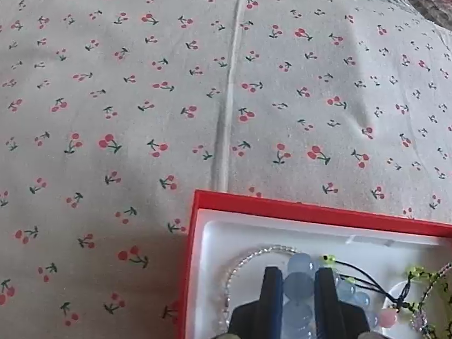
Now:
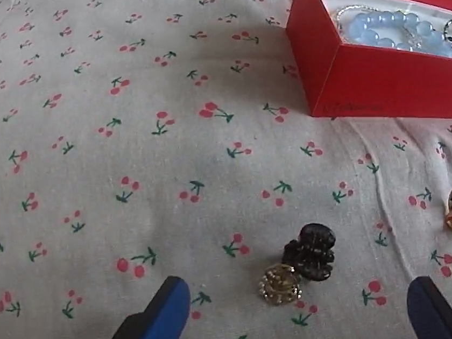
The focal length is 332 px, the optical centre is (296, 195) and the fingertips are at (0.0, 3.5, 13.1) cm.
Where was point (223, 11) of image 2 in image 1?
[125, 201]
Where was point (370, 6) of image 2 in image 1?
[290, 246]
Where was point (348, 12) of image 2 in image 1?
[253, 261]
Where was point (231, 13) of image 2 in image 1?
[132, 207]
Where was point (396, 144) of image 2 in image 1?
out of view
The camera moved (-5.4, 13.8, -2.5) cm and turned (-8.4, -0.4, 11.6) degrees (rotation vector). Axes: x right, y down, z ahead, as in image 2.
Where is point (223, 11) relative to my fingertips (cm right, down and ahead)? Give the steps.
Same point in image 1: (125, 201)
Lens distortion: too large to triangulate
Depth ≈ 22.1 cm
Right of the camera ≈ -5.5 cm
Down from the camera ≈ -14.0 cm
Offset = (right, down, depth) - fingertips = (-5.5, -14.0, 22.1) - (0.0, 3.5, 13.1) = (-5.5, -17.5, 9.0) cm
Between the fingers? no
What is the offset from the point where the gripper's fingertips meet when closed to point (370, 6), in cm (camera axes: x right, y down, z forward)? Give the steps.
Same point in image 1: (290, 246)
Lens distortion: too large to triangulate
Depth ≈ 20.8 cm
Right of the camera ≈ 5.4 cm
Down from the camera ≈ -13.7 cm
Offset = (right, down, depth) - fingertips = (5.4, -13.7, 20.8) - (0.0, 3.5, 13.1) = (5.4, -17.2, 7.7) cm
Between the fingers? no
